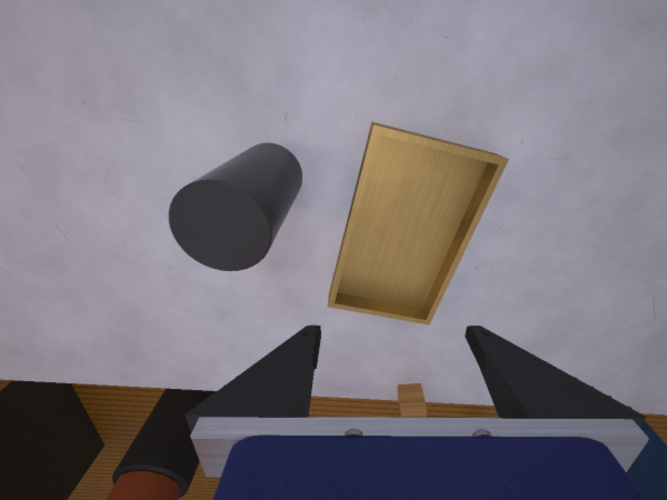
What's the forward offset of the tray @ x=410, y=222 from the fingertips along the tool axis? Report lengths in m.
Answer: Approx. 0.10 m.
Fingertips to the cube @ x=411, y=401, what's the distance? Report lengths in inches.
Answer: Approx. 8 in.
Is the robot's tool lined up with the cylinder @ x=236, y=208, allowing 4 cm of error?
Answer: No.
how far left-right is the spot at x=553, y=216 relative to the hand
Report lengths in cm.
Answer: Right by 13 cm.
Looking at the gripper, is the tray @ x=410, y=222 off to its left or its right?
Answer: Right.
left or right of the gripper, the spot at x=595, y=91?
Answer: Right.
